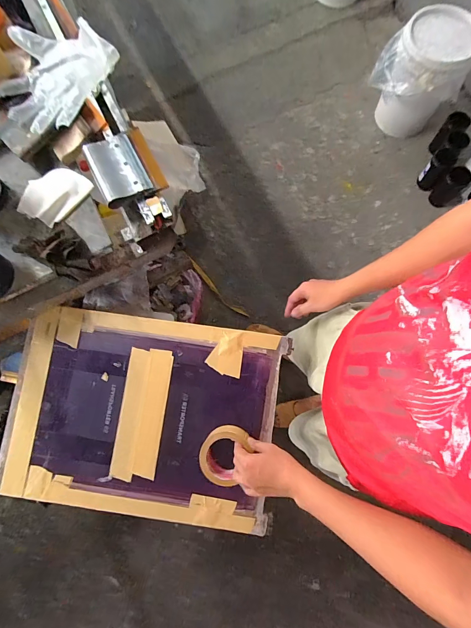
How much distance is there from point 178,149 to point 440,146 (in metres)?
1.226

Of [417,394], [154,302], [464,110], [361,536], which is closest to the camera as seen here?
[417,394]

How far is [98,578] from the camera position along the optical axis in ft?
3.654

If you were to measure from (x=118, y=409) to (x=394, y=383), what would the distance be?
534 millimetres

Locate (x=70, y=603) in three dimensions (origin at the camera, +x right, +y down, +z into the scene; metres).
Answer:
(-0.628, 1.102, 1.112)

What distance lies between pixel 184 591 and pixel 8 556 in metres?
0.690

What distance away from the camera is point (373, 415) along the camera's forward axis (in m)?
0.325

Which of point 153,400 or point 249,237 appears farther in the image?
point 249,237

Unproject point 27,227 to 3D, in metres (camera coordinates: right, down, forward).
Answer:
(-0.402, -0.164, 0.616)

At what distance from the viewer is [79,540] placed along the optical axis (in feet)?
3.888

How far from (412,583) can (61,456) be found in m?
0.612

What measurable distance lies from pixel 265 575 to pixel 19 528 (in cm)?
98.2

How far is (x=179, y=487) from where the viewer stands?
59.8 cm

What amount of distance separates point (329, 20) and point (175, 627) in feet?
9.173

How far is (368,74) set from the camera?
66.02 inches

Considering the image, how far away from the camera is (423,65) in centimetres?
128.5

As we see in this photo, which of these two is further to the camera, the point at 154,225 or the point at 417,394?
the point at 154,225

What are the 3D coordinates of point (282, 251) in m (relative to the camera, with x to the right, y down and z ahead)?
(0.219, -0.286, 1.503)

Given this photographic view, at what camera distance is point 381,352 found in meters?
0.328

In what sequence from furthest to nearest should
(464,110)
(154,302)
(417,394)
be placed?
(464,110), (154,302), (417,394)

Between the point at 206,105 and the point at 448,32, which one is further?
the point at 206,105

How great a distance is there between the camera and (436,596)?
302mm

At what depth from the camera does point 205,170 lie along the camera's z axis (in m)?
1.544
